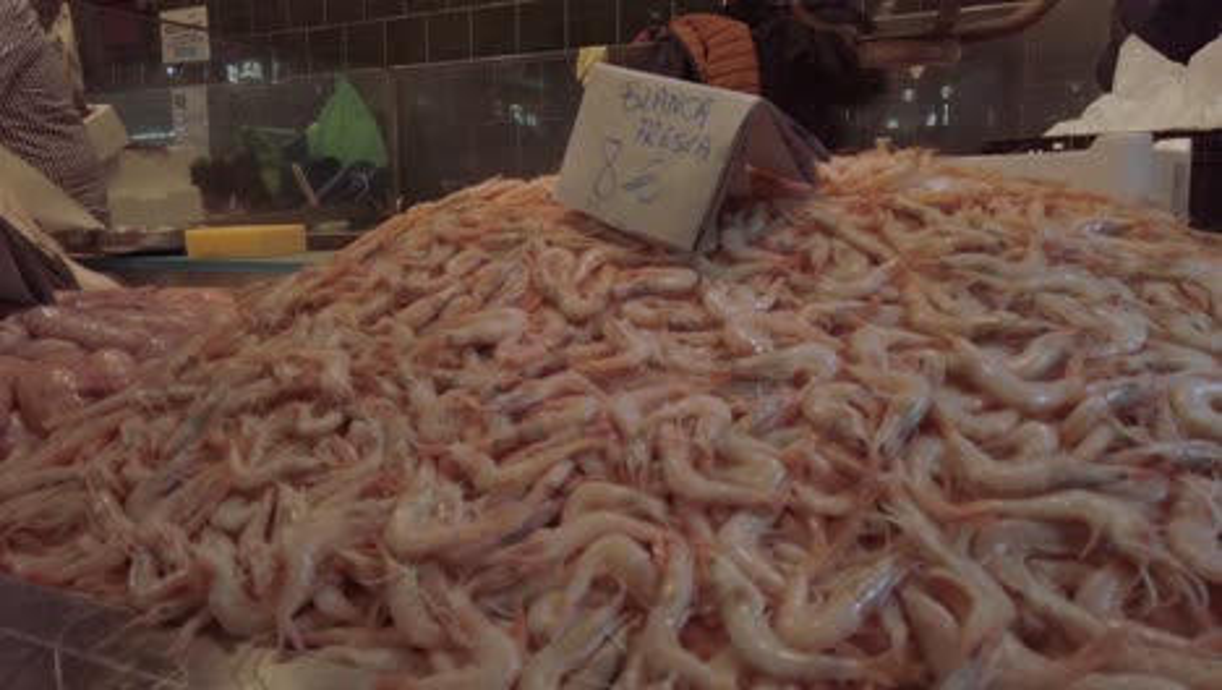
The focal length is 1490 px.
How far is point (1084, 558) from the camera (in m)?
0.74
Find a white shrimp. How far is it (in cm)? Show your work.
Pixel: (1022, 474)
Edge pixels: (943, 461), (1129, 476)
Span in the image = sqrt((1129 - 943)^2 + (476 - 461)^2) = 187 px
Real span: about 9.4 cm
Distance = focal length * real span / span in the image = 1490 * 9.4 / 187 = 74.9 cm
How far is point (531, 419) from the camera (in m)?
0.83
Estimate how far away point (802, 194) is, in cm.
97.5
